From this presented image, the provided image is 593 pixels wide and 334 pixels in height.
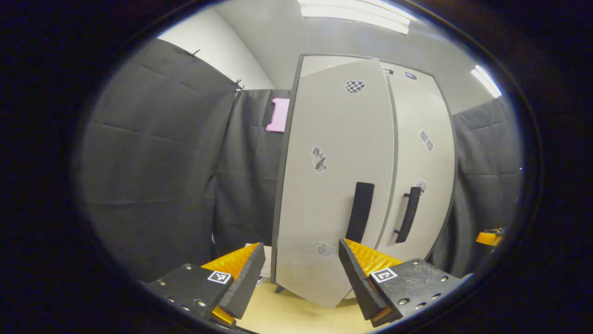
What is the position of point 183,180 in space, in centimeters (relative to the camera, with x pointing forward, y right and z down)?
(71.1, -70.0, 8.4)

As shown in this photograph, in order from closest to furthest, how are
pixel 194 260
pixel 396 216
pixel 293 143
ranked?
pixel 396 216
pixel 293 143
pixel 194 260

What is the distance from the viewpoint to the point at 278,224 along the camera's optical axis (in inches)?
16.18

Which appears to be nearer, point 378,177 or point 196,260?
point 378,177

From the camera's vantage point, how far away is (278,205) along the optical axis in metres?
0.414

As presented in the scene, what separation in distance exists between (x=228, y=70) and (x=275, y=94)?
743 millimetres

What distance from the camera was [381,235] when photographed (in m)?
0.265

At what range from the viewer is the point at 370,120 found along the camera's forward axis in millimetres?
296

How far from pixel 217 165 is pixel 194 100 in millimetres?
575

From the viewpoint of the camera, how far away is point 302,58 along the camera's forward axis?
41.3 cm

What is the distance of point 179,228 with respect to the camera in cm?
63.8

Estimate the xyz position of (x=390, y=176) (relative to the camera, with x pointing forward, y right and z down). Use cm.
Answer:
(27.0, 19.7, 2.0)

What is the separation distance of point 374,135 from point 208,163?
1.013 m

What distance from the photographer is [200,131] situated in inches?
31.88

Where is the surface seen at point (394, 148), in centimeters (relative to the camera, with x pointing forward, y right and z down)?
(26.8, 21.1, -5.0)

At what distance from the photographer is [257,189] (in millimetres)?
969

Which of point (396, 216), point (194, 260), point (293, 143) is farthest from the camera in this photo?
point (194, 260)

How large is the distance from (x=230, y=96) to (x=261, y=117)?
1.286ft

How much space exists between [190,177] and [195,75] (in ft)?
2.617

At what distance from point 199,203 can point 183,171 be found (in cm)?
28.0

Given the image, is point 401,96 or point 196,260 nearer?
point 401,96

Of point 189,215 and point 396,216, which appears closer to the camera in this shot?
point 396,216

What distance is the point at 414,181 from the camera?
250 millimetres
